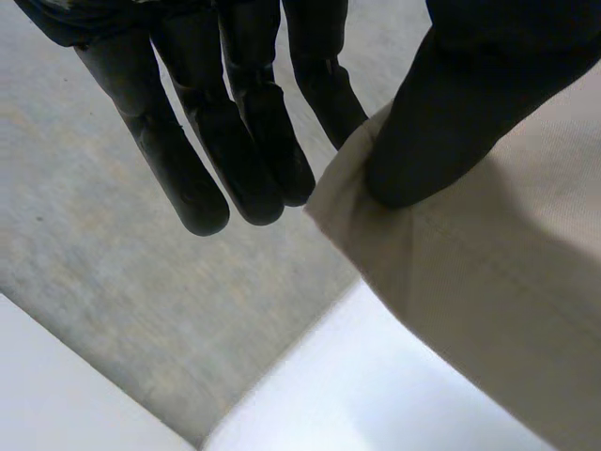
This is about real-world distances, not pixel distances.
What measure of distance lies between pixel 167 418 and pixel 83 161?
46.7cm

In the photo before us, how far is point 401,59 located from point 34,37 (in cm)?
61.1

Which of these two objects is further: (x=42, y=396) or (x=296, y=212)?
(x=296, y=212)

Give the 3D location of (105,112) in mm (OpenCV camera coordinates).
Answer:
(-318, -189, 594)

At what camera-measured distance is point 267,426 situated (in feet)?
1.775

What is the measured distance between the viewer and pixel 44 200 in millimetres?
587

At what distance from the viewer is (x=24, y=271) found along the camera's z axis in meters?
0.589

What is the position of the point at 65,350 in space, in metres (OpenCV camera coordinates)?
(-0.385, 0.199, 0.595)

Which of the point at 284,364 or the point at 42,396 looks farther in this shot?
the point at 284,364

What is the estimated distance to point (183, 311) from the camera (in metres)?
0.646

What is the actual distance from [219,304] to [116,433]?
240 mm

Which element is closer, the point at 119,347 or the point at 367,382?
the point at 367,382

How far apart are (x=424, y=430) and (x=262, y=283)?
391 mm

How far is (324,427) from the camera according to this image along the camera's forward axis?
0.443 metres

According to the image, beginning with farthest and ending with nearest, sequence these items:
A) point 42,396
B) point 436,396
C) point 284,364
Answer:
1. point 284,364
2. point 42,396
3. point 436,396

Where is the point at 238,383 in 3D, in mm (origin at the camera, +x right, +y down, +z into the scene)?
(-115, 286, 677)

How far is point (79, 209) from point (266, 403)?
0.440m

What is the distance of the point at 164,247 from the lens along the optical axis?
63.0 cm

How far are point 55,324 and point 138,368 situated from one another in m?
0.153

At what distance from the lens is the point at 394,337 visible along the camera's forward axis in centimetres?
48.0

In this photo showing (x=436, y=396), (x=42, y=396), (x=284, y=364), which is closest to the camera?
(x=436, y=396)

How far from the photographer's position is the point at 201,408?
26.26 inches

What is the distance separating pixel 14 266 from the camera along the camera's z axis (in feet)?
1.923
